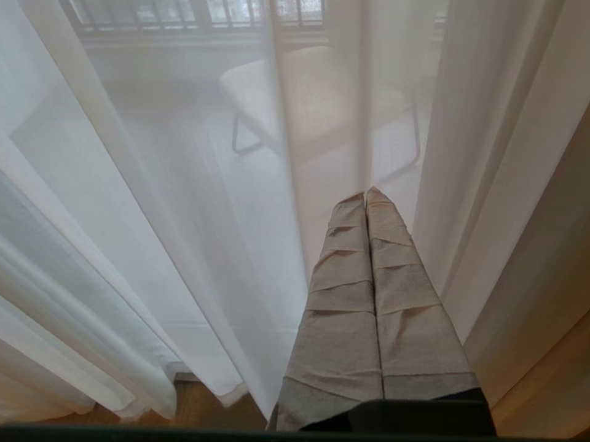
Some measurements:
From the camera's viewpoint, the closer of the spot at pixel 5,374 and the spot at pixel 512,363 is the spot at pixel 512,363.
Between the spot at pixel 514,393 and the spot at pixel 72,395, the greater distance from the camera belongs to the spot at pixel 72,395.
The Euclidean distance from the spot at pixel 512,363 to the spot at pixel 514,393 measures 3.1 in.
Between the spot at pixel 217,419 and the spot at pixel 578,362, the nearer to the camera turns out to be the spot at pixel 578,362.
